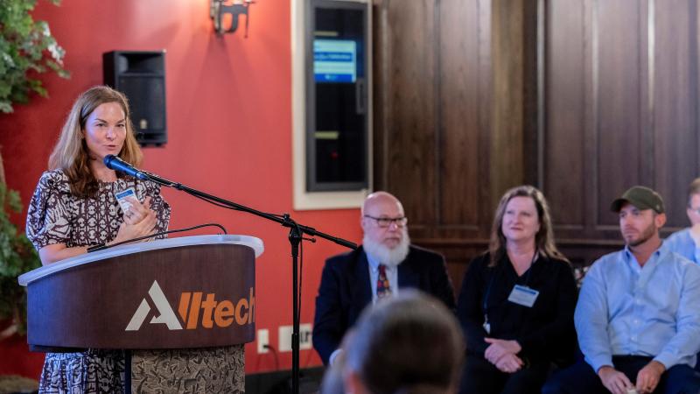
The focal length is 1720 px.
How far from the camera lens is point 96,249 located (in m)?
4.57

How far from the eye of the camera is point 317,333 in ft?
26.1

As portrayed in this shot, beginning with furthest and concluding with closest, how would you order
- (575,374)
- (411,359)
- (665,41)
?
(665,41) → (575,374) → (411,359)

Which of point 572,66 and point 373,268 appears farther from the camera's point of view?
point 572,66

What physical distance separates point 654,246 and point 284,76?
3625mm

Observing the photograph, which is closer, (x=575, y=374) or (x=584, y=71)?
(x=575, y=374)

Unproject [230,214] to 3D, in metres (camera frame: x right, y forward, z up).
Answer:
(-0.73, 10.48, -0.11)

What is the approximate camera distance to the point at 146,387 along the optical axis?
14.6 ft

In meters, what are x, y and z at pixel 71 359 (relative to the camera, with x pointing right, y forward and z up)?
(-0.77, 4.75, -0.45)

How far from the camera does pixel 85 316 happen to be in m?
4.32

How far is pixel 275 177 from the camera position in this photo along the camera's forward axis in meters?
10.9

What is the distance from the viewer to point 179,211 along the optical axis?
33.2 feet

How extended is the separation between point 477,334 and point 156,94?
7.97 feet

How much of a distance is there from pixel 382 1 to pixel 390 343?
31.3 feet

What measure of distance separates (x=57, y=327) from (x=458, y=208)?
726 centimetres

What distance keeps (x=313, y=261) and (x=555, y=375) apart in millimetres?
3483

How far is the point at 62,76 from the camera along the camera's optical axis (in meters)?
9.03

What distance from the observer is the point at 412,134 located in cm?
1156

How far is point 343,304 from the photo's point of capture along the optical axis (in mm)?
8048

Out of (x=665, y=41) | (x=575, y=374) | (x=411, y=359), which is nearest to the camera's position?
(x=411, y=359)

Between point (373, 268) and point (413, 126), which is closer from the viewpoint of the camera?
point (373, 268)

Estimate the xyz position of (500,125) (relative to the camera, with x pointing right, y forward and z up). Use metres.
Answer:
(1.00, 11.36, 0.47)

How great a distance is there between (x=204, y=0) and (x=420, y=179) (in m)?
2.12
